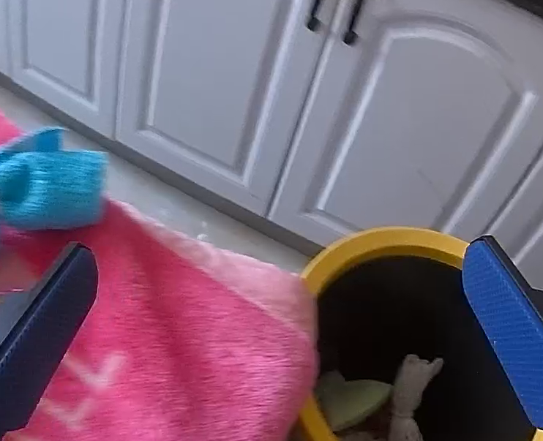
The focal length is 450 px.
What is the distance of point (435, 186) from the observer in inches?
29.31

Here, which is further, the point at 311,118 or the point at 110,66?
the point at 110,66

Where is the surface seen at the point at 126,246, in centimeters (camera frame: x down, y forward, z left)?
(1.8, 26.5, 8.7)

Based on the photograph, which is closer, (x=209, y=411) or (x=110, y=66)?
(x=209, y=411)

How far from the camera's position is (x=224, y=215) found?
1.056 m

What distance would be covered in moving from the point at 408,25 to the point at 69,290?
0.624 metres

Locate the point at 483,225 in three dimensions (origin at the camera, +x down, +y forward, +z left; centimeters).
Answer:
(2.3, 75.6, -38.1)

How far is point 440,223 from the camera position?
2.588 ft

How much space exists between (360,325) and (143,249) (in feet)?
0.929

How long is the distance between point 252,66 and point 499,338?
0.712 metres

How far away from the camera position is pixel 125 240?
269 millimetres

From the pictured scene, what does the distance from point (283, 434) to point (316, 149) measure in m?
0.622

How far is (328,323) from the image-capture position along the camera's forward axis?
43.6 centimetres

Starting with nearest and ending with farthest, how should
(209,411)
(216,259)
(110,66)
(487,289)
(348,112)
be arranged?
(487,289)
(209,411)
(216,259)
(348,112)
(110,66)

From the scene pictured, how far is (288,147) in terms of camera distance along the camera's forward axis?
817mm

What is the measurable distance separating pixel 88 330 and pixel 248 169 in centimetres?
68.4

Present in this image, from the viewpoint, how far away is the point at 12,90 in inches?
43.56

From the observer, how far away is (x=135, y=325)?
23.1cm

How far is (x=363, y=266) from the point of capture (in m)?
0.406

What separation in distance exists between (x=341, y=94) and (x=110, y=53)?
0.491 metres

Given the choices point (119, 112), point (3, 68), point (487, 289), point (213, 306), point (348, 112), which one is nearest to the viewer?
point (487, 289)

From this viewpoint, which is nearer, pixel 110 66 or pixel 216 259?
pixel 216 259

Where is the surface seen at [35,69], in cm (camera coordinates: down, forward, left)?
(-35.5, 98.3, 60.4)
